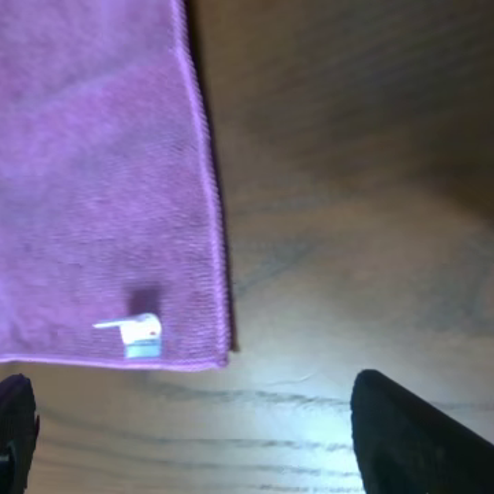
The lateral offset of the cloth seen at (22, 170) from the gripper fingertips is 3.5in to the left.
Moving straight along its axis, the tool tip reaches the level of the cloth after 6.5in.
